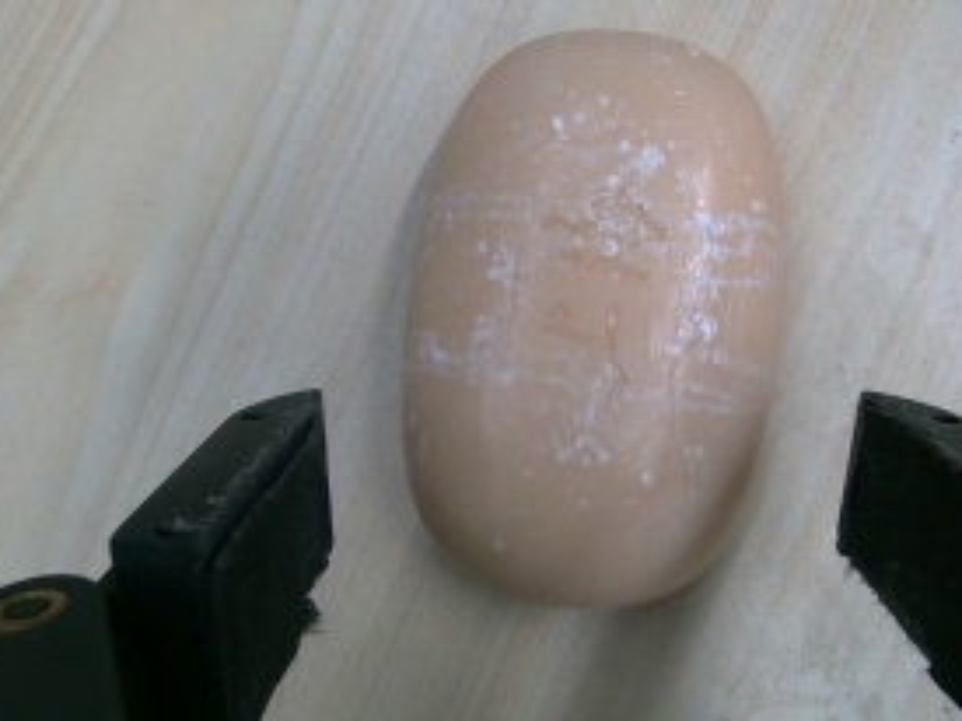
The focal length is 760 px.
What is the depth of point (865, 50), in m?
0.138
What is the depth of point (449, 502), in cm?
11.1
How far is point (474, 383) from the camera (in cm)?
10.9
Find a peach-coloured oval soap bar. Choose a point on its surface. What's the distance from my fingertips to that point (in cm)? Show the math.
Where the fingertips would meet: at (586, 442), depth: about 11.4 cm
Peach-coloured oval soap bar: at (596, 306), depth: about 10.8 cm
Forward = object depth - fingertip depth = 10.8 - 11.4 = -0.6 cm
Right of the fingertips: about 0.1 cm
Down from the fingertips: about -2.0 cm
Distance = sqrt(forward^2 + right^2 + down^2) = sqrt((-0.6)^2 + 0.1^2 + (-2.0)^2) = 2.1 cm
